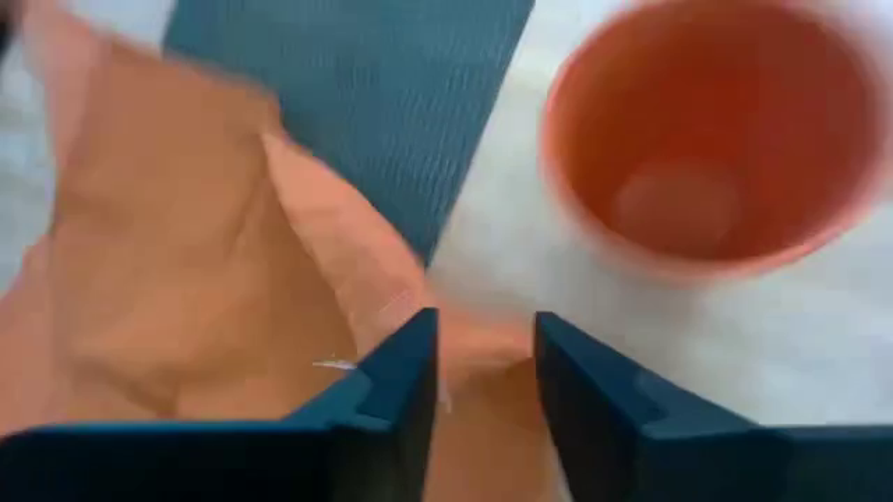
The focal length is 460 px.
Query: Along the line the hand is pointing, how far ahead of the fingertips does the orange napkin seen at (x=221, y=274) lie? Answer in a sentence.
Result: The approach depth from the fingertips to the orange napkin seen at (x=221, y=274) is about 15.8 cm.
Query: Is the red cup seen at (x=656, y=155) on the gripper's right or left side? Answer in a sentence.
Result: To line up with the red cup seen at (x=656, y=155), the gripper must shift right.
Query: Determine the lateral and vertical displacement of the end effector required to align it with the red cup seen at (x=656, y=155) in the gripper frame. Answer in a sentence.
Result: The alignment correction needed for the red cup seen at (x=656, y=155) in the gripper's frame is 7.9 cm right and 2.7 cm up.
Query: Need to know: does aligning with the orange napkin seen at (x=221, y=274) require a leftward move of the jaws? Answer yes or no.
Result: yes
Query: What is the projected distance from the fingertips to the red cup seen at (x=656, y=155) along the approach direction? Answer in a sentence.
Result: The fingertips would draw level with the red cup seen at (x=656, y=155) after a forward move of 10.2 cm.
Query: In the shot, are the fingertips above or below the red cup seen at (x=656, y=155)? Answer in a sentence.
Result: In the shot, the fingertips are below the red cup seen at (x=656, y=155).
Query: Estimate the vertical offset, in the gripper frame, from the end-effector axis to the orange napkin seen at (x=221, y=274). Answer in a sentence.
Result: In the tool frame, the vertical correction needed to align with the orange napkin seen at (x=221, y=274) is 5.3 cm down.
